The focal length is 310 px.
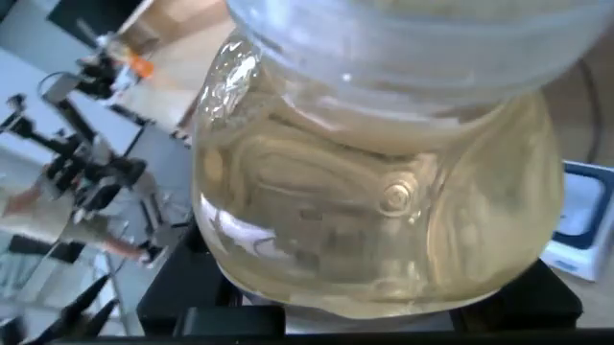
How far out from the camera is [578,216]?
0.327m

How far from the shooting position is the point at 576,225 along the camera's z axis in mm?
326

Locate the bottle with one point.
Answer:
(384, 192)
